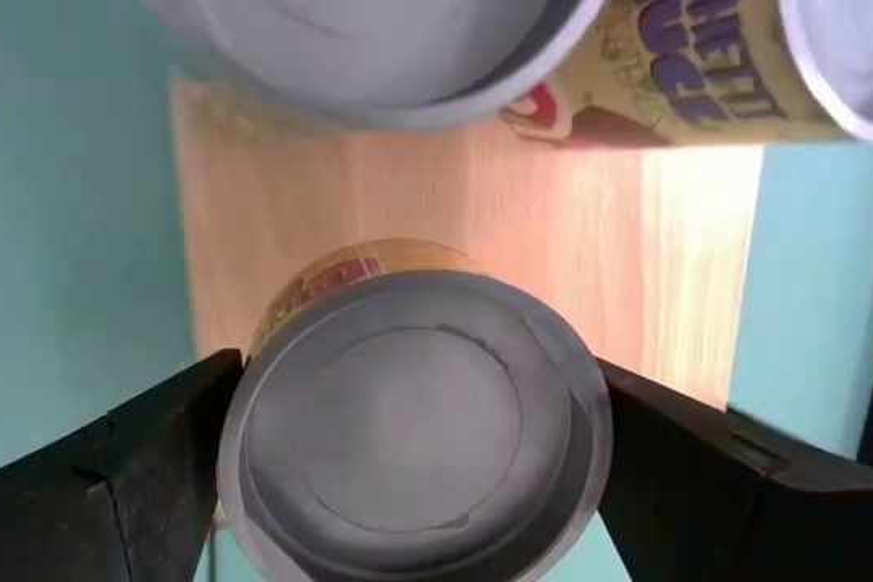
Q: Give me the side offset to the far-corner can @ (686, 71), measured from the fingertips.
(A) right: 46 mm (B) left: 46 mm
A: A
